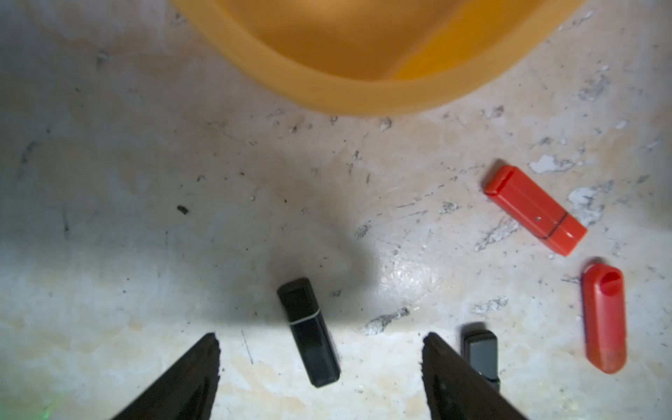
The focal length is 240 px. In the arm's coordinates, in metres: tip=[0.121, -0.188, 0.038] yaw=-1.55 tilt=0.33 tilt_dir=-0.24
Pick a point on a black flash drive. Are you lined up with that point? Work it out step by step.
Black flash drive: at (295, 292)
Spot straight below the gripper: (322, 304)
Error right in the picture ≈ -0.014 m
Error up in the picture ≈ 0.008 m
Picture right, in the arm's axes = (cos(yaw), sin(yaw)) = (cos(-1.55), sin(-1.55)) = (0.021, -1.000)
Picture up, in the arm's axes = (-sin(yaw), cos(yaw)) = (1.000, 0.021)
Move = error right × picture right + error up × picture up = -0.014 × (0.021, -1.000) + 0.008 × (1.000, 0.021) = (0.008, 0.014) m
New position = tip + move = (0.121, -0.188) + (0.008, 0.014) = (0.129, -0.174) m
Length of the move = √(0.008² + 0.014²) = 0.016 m
Lined up (within 0.02 m)? 0.016 < 0.02, so yes
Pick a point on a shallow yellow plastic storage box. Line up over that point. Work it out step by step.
Shallow yellow plastic storage box: at (353, 57)
Spot straight below the gripper: (322, 304)
Error right in the picture ≈ 0.014 m
Error up in the picture ≈ 0.113 m
Picture right, in the arm's axes = (cos(yaw), sin(yaw)) = (cos(-1.55), sin(-1.55)) = (0.021, -1.000)
Picture up, in the arm's axes = (-sin(yaw), cos(yaw)) = (1.000, 0.021)
Move = error right × picture right + error up × picture up = 0.014 × (0.021, -1.000) + 0.113 × (1.000, 0.021) = (0.113, -0.012) m
New position = tip + move = (0.121, -0.188) + (0.113, -0.012) = (0.234, -0.200) m
Length of the move = √(0.113² + (-0.012)²) = 0.114 m
Already lined up (within 0.02 m)? 0.114 ≥ 0.02, so no
